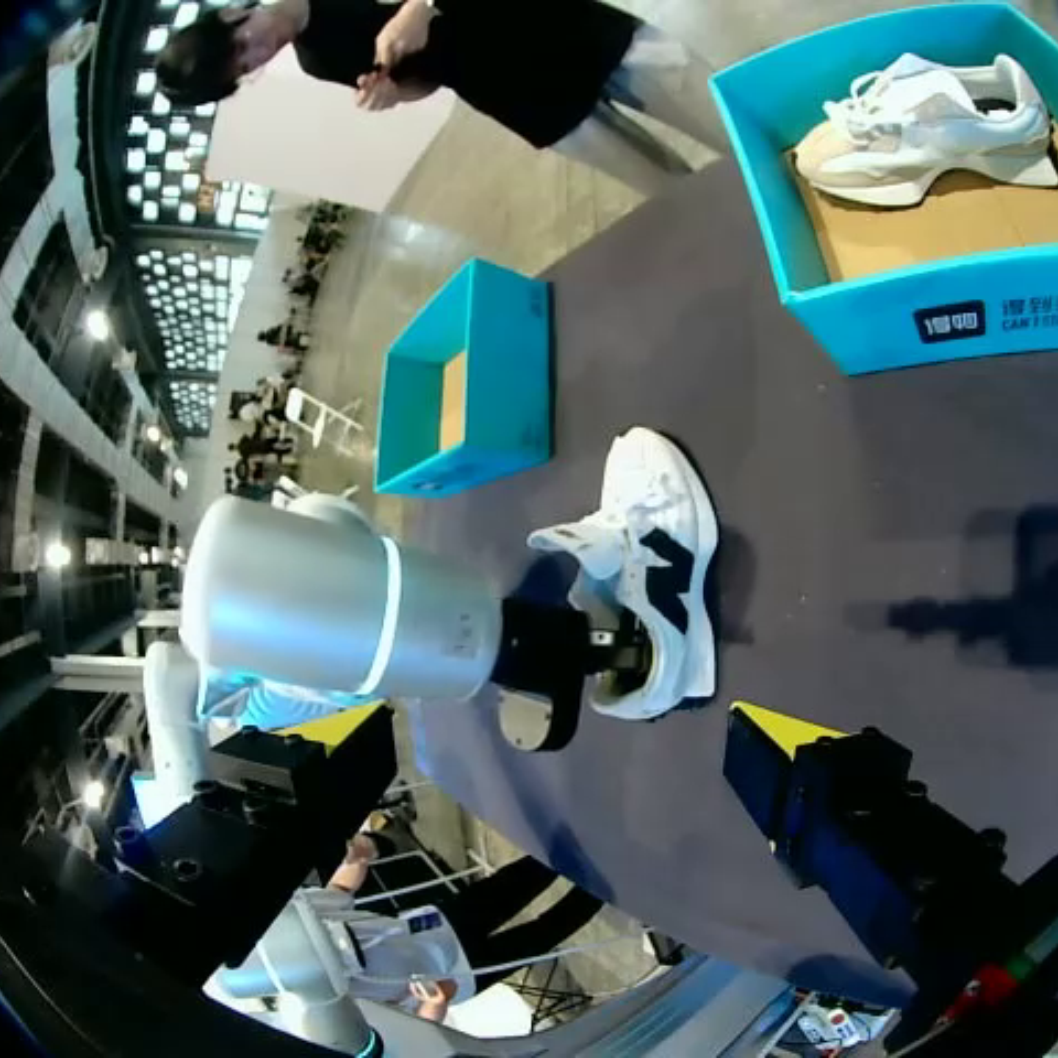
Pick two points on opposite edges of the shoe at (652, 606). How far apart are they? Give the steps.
True span ≈ 22.4 cm
Edges: (604, 482), (688, 698)
Span in the image = √((688 - 604)² + (698 - 482)²) = 232 px
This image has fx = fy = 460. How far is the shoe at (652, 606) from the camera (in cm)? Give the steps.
Distance from the camera = focal length · true span / span in the image = 460 · 22.4 / 232 = 44.4 cm
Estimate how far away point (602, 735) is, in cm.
55.1
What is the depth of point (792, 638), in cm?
37.3
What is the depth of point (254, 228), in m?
4.762
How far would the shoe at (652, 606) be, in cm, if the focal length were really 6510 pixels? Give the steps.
Distance from the camera = focal length · true span / span in the image = 6510 · 22.4 / 232 = 628.6 cm
